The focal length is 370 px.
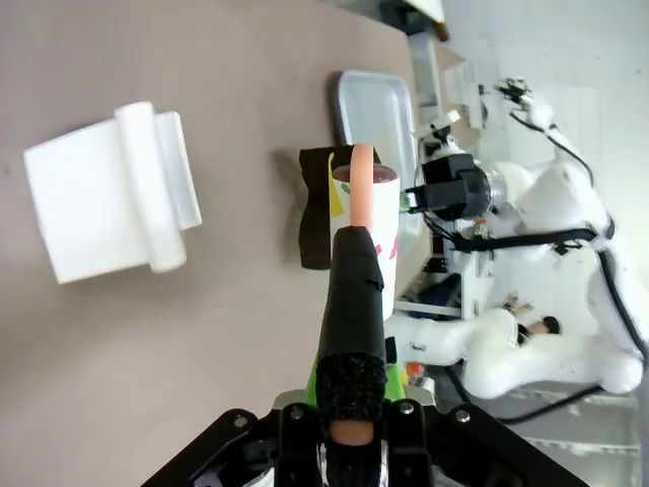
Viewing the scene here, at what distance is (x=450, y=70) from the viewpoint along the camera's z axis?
1.84 meters

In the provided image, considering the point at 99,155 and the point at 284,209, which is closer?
the point at 99,155

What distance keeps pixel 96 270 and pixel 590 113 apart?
12.210ft

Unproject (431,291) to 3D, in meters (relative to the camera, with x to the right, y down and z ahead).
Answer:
(0.714, 0.288, 2.406)

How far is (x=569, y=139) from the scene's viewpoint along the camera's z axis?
280.3 centimetres

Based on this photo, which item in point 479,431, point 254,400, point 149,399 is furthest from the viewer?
point 254,400

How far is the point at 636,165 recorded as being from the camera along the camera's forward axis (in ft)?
7.97

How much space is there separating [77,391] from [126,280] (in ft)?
0.35

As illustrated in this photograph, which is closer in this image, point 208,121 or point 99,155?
point 99,155

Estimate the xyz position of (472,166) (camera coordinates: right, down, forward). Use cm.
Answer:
(20.5, -11.4, 48.0)

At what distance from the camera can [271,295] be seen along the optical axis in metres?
0.45

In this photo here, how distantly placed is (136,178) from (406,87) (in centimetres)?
68.1

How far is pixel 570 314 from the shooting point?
10.311ft

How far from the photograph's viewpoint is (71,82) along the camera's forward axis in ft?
0.73

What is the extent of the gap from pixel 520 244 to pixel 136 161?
49.8 centimetres

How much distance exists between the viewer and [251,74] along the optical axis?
394 millimetres

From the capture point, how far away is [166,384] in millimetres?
319

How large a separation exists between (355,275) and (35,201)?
23.8 cm

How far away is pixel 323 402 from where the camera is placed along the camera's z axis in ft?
0.33

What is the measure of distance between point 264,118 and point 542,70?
136.88 inches

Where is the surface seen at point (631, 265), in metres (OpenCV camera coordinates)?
(0.472, 0.025, 0.429)

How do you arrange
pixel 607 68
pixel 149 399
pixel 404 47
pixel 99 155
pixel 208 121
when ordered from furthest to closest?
pixel 607 68 → pixel 404 47 → pixel 208 121 → pixel 149 399 → pixel 99 155

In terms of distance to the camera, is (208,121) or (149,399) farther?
(208,121)
